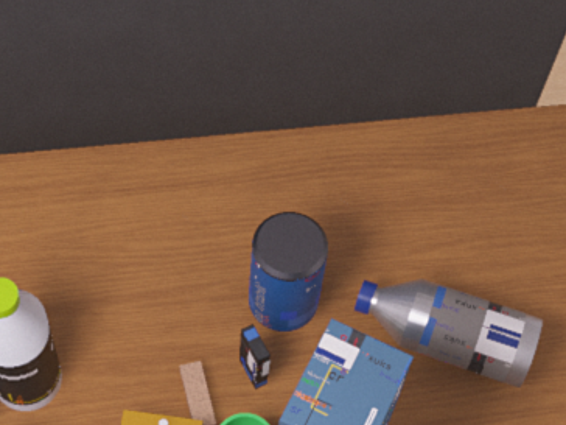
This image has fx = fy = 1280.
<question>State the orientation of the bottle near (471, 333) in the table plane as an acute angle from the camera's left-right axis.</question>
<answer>19 degrees</answer>
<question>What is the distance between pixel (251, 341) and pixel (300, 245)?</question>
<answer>9.5 cm</answer>
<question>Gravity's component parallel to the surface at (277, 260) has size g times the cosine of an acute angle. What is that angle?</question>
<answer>89 degrees</answer>
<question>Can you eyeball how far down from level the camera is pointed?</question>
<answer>62 degrees</answer>
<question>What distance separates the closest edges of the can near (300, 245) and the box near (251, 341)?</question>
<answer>2.9 cm</answer>
